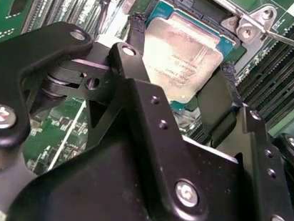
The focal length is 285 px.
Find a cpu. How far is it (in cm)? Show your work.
Position in the image: (178, 56)
Edges: (144, 31), (209, 77)
Span in the image = sqrt((209 - 144)**2 + (77 - 31)**2) = 80 px
True span ~ 4.3 cm
Distance from the camera = focal length * true span / span in the image = 285 * 4.3 / 80 = 15.3 cm
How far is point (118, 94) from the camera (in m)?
0.094
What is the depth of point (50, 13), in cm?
14.6
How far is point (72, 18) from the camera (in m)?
0.148
